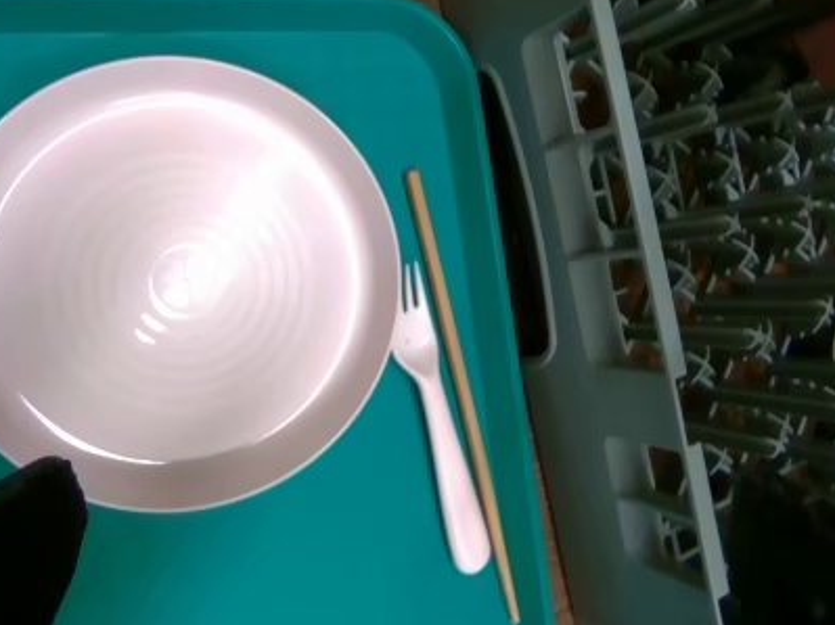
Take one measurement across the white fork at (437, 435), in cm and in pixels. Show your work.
Real size ≈ 14.5 cm
Opposite edges: (401, 293), (473, 574)
Size in the image = √((473 − 401)² + (574 − 293)²) = 290 px
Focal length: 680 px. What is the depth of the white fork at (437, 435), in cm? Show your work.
Depth = focal length × real size / size in the image = 680 × 14.5 / 290 = 34.0 cm
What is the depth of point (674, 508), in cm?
28.8
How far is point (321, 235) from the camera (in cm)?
31.6
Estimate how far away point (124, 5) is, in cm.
28.7
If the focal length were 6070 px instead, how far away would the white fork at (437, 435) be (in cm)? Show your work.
Depth = focal length × real size / size in the image = 6070 × 14.5 / 290 = 303.5 cm
